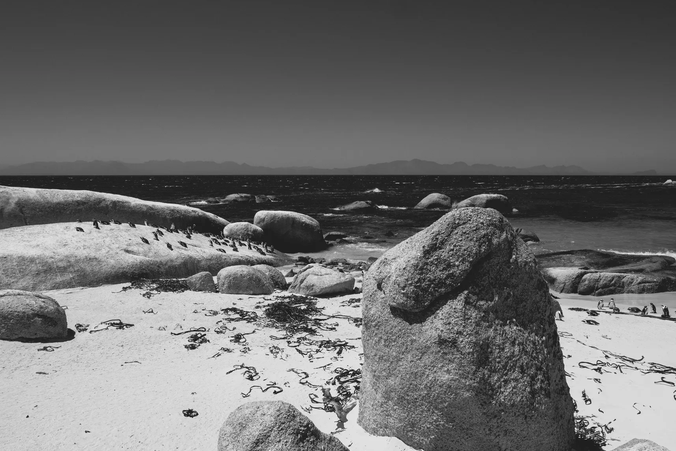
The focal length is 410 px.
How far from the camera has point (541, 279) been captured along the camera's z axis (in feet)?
13.1

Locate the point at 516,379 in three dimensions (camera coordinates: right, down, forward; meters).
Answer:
(1.64, 1.42, 3.68)

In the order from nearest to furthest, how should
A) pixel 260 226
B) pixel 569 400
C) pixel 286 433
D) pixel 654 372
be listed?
pixel 286 433 → pixel 569 400 → pixel 654 372 → pixel 260 226

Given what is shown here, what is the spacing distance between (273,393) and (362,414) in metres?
1.46

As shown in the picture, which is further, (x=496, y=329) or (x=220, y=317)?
(x=220, y=317)

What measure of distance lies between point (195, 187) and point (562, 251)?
71.4m

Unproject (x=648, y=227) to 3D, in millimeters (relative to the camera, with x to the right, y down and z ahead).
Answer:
(20641, 147, 26404)

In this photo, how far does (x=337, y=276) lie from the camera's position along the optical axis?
10775mm

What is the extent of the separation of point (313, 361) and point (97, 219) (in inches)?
483

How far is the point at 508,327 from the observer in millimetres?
3749

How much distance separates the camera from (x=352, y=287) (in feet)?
35.4

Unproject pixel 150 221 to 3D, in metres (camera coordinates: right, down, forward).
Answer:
(-7.09, -0.11, 16.00)

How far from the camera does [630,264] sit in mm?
14267

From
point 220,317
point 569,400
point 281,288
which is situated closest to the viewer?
point 569,400

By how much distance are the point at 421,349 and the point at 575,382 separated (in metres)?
3.29

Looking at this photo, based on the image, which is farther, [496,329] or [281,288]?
[281,288]

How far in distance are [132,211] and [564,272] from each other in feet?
51.3

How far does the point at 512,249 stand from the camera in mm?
3840

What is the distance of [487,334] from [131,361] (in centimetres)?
542

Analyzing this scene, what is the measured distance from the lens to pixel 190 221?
683 inches

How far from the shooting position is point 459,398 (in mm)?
3713

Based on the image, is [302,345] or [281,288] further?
[281,288]

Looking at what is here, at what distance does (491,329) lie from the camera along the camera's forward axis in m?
3.72
